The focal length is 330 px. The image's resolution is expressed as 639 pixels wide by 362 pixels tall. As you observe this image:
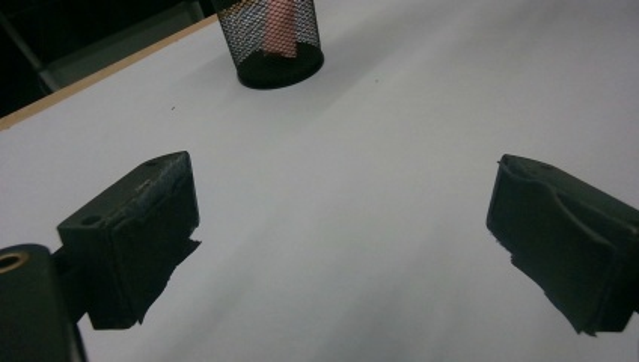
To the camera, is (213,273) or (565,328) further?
(213,273)

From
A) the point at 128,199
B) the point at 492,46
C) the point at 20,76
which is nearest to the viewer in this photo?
the point at 128,199

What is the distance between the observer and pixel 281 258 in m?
0.162

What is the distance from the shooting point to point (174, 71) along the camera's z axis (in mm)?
350

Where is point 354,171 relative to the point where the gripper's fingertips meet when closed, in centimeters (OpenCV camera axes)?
(1.6, -0.1, 8.9)

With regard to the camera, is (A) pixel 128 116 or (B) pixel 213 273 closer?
(B) pixel 213 273

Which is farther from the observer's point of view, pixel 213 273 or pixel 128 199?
pixel 213 273

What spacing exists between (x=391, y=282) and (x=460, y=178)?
0.245ft

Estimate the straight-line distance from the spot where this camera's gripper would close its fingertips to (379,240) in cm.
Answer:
6.7

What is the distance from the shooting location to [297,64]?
291mm

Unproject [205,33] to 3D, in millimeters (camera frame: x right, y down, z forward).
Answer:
(-148, -191, 422)

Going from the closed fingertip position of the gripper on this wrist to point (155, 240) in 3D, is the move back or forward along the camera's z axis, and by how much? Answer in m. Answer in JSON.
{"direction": "back", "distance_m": 0.028}

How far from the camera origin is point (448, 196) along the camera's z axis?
17.2 centimetres

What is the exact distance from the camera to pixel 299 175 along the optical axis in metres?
0.202

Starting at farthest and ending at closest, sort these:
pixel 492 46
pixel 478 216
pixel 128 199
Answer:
pixel 492 46 → pixel 478 216 → pixel 128 199

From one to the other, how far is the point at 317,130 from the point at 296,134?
0.050ft

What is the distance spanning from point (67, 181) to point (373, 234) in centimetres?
22.5

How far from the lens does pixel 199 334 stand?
141 mm

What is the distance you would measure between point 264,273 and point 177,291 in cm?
4.4

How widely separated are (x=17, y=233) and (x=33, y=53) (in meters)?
1.508

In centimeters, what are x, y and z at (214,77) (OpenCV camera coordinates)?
(-10.3, -10.2, 32.2)

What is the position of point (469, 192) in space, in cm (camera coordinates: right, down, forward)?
(7.9, 0.6, 17.2)

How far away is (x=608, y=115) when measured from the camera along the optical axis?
196mm

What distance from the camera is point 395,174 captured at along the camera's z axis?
0.190 m

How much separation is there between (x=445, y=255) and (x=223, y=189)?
133 millimetres

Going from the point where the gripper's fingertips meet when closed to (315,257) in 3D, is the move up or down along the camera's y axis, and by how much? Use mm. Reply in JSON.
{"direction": "down", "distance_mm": 42}

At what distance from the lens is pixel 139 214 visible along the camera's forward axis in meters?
0.074
